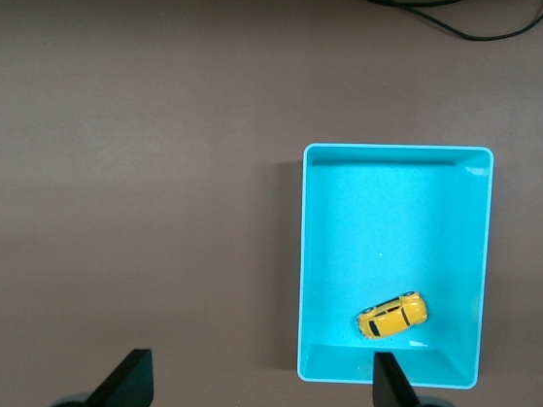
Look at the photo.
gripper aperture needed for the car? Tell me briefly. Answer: Looks like 48 mm.
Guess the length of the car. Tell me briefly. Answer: I make the car about 106 mm.
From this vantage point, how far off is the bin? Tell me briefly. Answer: Depth: 549 mm.
